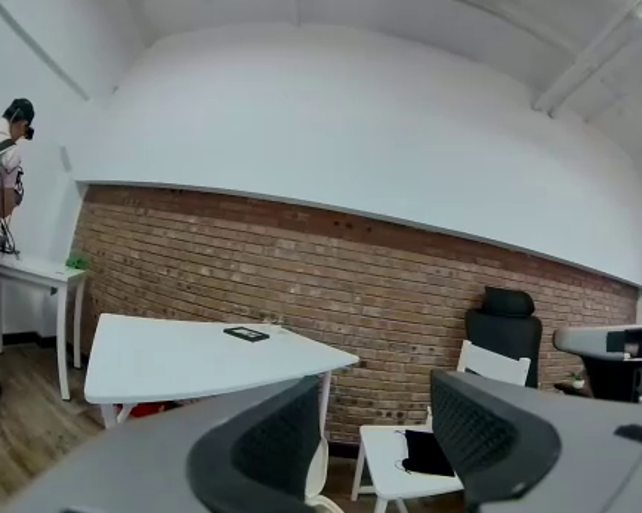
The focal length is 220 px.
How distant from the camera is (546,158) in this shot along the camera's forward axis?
1045 mm

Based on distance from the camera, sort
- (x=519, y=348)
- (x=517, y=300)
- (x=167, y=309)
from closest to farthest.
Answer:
1. (x=519, y=348)
2. (x=517, y=300)
3. (x=167, y=309)

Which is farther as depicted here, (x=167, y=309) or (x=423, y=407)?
(x=167, y=309)

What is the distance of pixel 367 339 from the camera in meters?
1.16

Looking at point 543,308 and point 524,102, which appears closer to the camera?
point 543,308

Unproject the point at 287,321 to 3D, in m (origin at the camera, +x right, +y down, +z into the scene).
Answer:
(-0.189, 0.355, 1.219)

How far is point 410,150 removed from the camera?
1148 millimetres

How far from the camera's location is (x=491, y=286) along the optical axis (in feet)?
3.63

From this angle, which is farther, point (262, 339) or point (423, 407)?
point (423, 407)

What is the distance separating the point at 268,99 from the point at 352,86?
1.802 ft

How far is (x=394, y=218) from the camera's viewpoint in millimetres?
1120

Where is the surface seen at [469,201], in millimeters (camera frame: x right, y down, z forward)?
(836, -325, 1072)

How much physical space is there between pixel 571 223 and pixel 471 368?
4.561 feet

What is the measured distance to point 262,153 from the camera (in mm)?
1237

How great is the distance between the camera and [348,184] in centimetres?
115.7

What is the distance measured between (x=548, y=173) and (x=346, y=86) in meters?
1.56

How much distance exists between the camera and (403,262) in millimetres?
1197

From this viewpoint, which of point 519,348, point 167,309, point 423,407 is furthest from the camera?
point 167,309

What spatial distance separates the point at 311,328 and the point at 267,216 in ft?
2.27

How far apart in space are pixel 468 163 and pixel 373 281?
93.3 cm

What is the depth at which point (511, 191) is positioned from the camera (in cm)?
104.9

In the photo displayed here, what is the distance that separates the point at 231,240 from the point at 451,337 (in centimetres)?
141.6

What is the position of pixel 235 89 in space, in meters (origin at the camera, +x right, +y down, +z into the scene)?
(-0.634, -1.134, 1.343)
